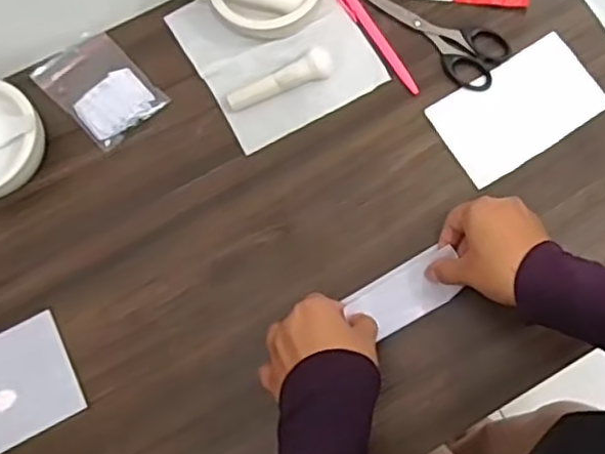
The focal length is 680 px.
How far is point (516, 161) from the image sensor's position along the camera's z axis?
0.54 metres

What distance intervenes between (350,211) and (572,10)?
0.866 ft

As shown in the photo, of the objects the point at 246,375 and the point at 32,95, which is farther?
the point at 32,95

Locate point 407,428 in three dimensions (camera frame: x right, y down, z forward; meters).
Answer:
(0.082, 0.154, 0.521)

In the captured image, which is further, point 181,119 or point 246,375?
point 181,119

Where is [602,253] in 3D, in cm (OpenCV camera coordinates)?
(23.9, 2.2, 50.9)

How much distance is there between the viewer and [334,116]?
580 mm

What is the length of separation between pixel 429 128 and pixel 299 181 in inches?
4.65

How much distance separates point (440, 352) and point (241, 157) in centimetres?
23.1

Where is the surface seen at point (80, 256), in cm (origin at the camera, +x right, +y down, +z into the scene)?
(-17.2, 2.2, 58.8)

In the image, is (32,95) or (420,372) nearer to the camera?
(420,372)

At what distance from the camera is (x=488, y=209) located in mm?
468

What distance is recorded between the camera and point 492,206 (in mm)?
468

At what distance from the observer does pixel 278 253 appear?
563 millimetres

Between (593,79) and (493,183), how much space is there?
128 millimetres

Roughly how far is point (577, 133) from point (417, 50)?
0.16 m

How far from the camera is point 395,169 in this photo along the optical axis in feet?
1.84

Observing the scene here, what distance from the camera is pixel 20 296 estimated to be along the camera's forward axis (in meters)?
0.59

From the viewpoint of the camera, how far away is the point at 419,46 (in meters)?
0.58

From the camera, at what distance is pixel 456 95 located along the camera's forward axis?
56.2cm

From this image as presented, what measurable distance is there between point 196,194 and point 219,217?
0.03 metres
